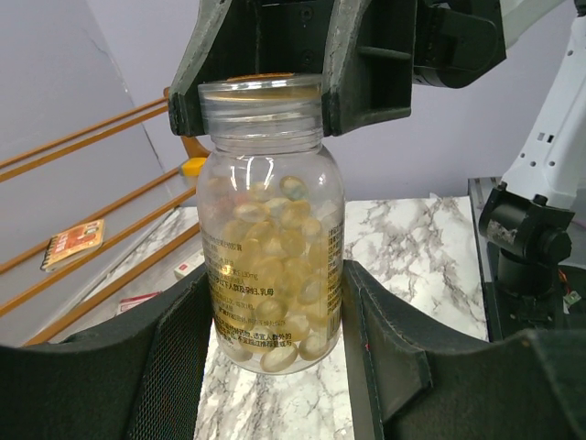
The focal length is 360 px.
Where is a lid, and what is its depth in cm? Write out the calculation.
Position in the image: (259, 107)
Edge pixels: (202, 108), (320, 105)
Size in the image = sqrt((320 - 202)^2 + (108 - 105)^2) = 118 px
Real size ≈ 3.3 cm
Depth = focal length * real size / size in the image = 360 * 3.3 / 118 = 10.1 cm
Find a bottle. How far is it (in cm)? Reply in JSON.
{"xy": [271, 188], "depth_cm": 10.1}
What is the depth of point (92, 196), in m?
0.759
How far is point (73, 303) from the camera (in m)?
0.688
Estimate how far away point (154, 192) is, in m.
0.670
